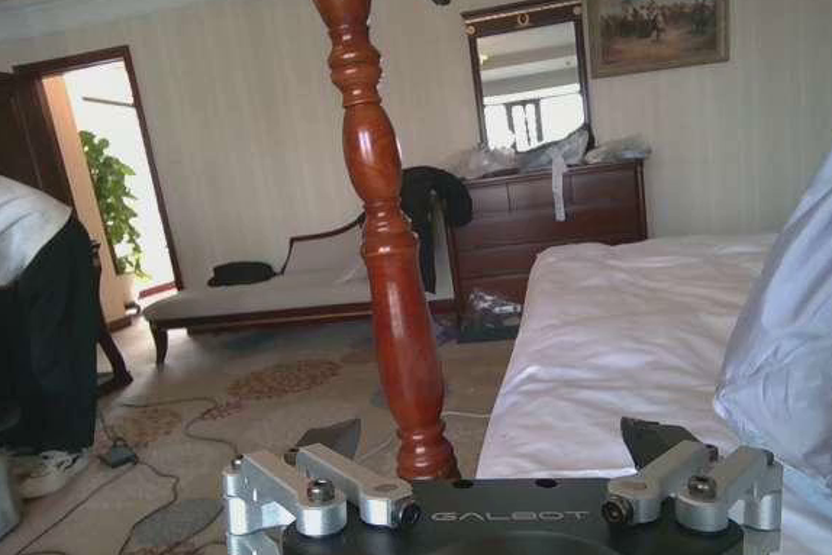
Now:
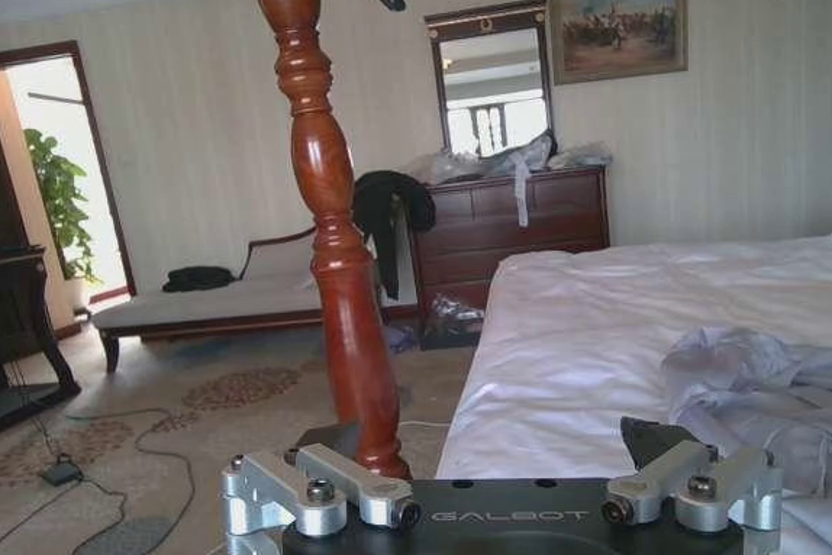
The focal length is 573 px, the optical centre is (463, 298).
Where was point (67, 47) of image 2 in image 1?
[119, 51]
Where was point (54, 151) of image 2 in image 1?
[106, 152]
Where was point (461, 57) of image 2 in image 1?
[497, 52]
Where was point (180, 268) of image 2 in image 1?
[224, 264]
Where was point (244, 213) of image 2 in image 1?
[285, 210]
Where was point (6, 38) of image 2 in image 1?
[65, 45]
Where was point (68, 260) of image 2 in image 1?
[119, 256]
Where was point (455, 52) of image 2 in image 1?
[492, 48]
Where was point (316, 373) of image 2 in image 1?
[356, 364]
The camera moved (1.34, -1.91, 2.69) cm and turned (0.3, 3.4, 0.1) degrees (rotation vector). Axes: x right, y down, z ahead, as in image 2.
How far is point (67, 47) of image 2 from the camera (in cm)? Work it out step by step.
In image 1: (119, 51)
Lens distortion: small
With the camera's turn undone = (119, 51) rotated by (-0.3, -3.4, -0.1) degrees = (71, 46)
Shift in x = 71 - 67 = 4 px, too small to triangulate
Estimated depth ≈ 380.5 cm
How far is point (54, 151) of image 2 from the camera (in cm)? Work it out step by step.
In image 1: (106, 152)
Lens distortion: small
With the camera's turn undone = (106, 152) rotated by (-0.3, -3.4, -0.1) degrees = (57, 150)
Shift in x = 57 - 54 = 3 px, too small to triangulate
Estimated depth ≈ 488.3 cm
